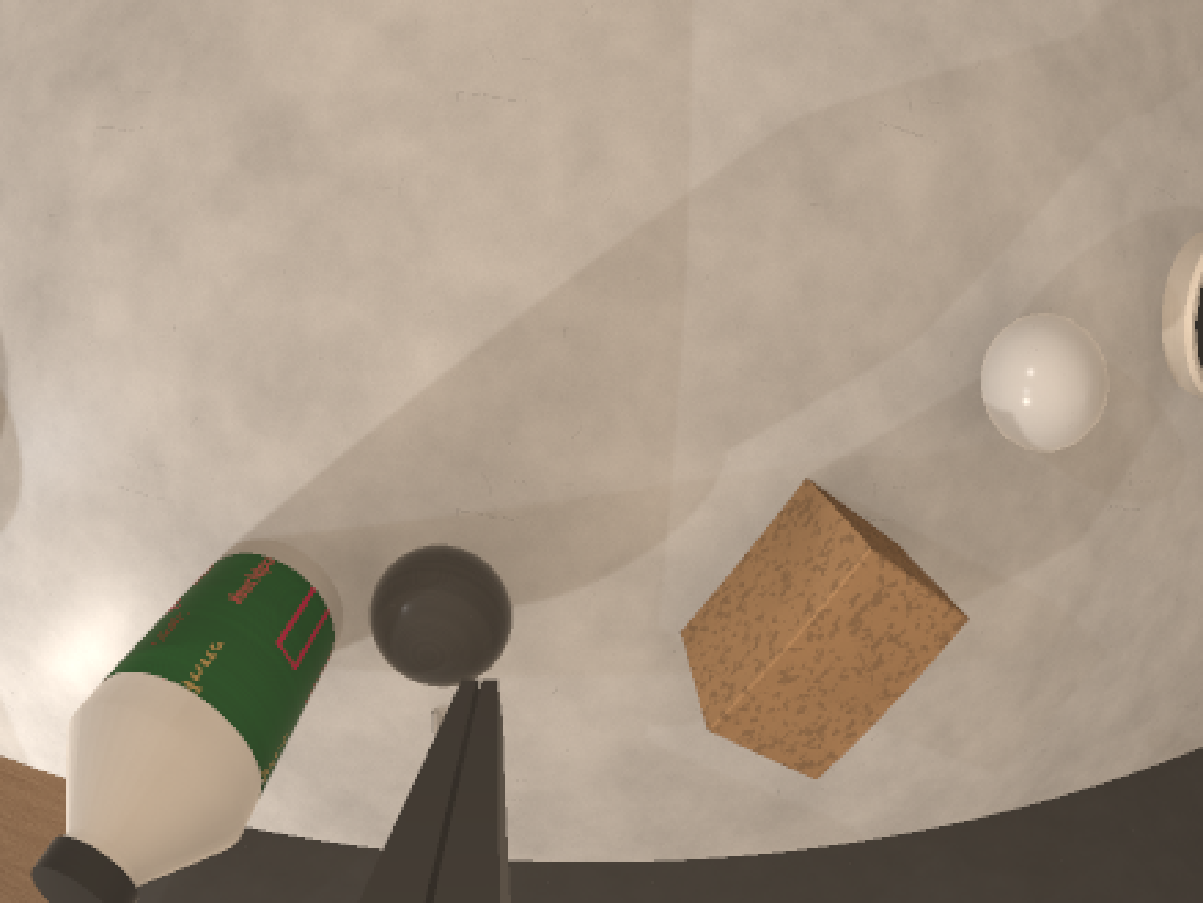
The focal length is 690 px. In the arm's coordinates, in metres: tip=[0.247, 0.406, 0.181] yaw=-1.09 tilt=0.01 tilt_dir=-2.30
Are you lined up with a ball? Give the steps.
Ball: pixel (440, 616)
Where the gripper would land: (527, 439)
Gap right in the image: about -0.032 m
Gap up in the image: about -0.048 m
Image right, in the arm's axes = (cos(yaw), sin(yaw)) = (cos(-1.09), sin(-1.09)) = (0.462, -0.887)
Image up, in the arm's axes = (-sin(yaw), cos(yaw)) = (0.887, 0.462)
Move = gap right * image right + gap up * image up = -0.032 * (0.462, -0.887) + (-0.048) * (0.887, 0.462) = (-0.057, 0.006) m
Target = tip + move = (0.247, 0.406) + (-0.057, 0.006) = (0.190, 0.412) m
Distance to move = sqrt((-0.057)^2 + 0.006^2) = 0.057 m
Lined up (within 0.02 m)? 0.057 >= 0.02, so no
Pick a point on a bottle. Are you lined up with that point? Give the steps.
Bottle: pixel (188, 731)
Where the gripper would land: (527, 439)
Gap right in the image: about -0.100 m
Gap up in the image: about -0.051 m
Image right, in the arm's axes = (cos(yaw), sin(yaw)) = (cos(-1.09), sin(-1.09)) = (0.462, -0.887)
Image up, in the arm's axes = (-sin(yaw), cos(yaw)) = (0.887, 0.462)
Move = gap right * image right + gap up * image up = -0.100 * (0.462, -0.887) + (-0.051) * (0.887, 0.462) = (-0.091, 0.065) m
Target = tip + move = (0.247, 0.406) + (-0.091, 0.065) = (0.156, 0.471) m
Distance to move = sqrt((-0.091)^2 + 0.065^2) = 0.112 m
Lined up (within 0.02 m)? 0.112 >= 0.02, so no
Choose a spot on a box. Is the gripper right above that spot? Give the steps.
Box: pixel (814, 635)
Where the gripper would land: (527, 439)
Gap right in the image: about 0.097 m
Gap up in the image: about -0.053 m
Image right, in the arm's axes = (cos(yaw), sin(yaw)) = (cos(-1.09), sin(-1.09)) = (0.462, -0.887)
Image up, in the arm's axes = (-sin(yaw), cos(yaw)) = (0.887, 0.462)
Move = gap right * image right + gap up * image up = 0.097 * (0.462, -0.887) + (-0.053) * (0.887, 0.462) = (-0.002, -0.111) m
Target = tip + move = (0.247, 0.406) + (-0.002, -0.111) = (0.245, 0.295) m
Distance to move = sqrt((-0.002)^2 + (-0.111)^2) = 0.111 m
Lined up (within 0.02 m)? 0.111 >= 0.02, so no
